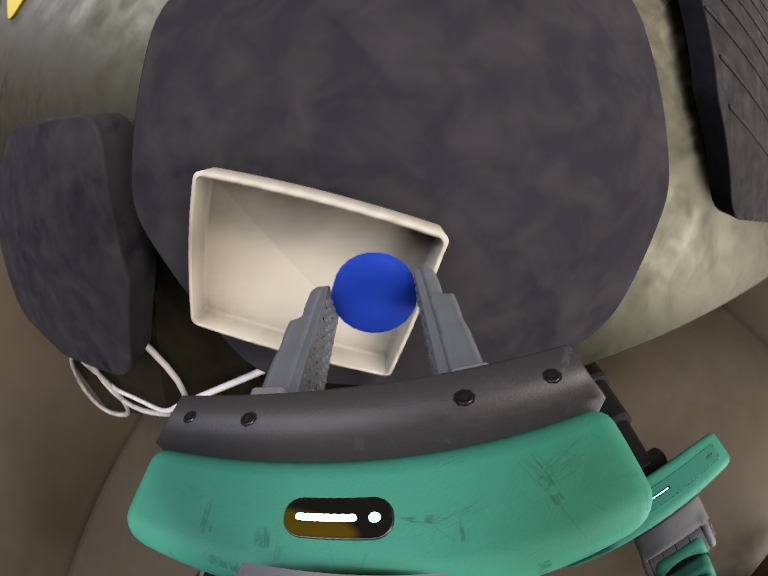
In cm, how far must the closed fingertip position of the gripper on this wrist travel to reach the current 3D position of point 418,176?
9.2

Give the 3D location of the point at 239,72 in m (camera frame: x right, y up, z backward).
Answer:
(-0.101, 0.150, -0.146)

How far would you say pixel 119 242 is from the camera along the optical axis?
0.692ft

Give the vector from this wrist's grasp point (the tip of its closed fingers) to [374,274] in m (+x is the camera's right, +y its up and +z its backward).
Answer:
(0.000, 0.010, 0.012)

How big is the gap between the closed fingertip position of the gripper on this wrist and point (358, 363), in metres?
0.107

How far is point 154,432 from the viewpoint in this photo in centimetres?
115.1

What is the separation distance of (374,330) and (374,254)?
42 mm

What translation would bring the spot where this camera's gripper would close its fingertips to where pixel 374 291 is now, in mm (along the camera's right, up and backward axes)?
(0, 1, 8)

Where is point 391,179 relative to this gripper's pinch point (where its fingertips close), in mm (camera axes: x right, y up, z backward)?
(10, 77, -37)

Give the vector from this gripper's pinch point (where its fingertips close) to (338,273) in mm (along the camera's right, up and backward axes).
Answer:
(-18, 10, 9)

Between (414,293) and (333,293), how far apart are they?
0.134 feet

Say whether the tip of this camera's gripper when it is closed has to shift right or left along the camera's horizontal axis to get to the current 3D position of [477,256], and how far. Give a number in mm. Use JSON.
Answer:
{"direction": "right", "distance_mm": 78}

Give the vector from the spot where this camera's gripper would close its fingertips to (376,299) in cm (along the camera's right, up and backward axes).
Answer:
(0.1, -0.3, 0.6)

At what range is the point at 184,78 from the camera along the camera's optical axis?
141mm

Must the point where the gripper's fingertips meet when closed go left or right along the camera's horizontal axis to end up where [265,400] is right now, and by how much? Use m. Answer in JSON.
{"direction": "left", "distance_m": 0.025}

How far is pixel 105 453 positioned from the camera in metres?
0.885

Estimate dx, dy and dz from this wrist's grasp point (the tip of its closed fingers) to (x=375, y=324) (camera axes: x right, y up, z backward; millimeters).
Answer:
(0, -16, -2)

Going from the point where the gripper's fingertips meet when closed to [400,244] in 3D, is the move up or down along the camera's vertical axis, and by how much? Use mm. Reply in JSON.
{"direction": "up", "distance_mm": 34}

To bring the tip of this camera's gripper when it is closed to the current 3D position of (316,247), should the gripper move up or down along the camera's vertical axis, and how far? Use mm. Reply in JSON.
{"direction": "up", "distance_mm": 33}

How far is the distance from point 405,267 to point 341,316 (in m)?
0.042
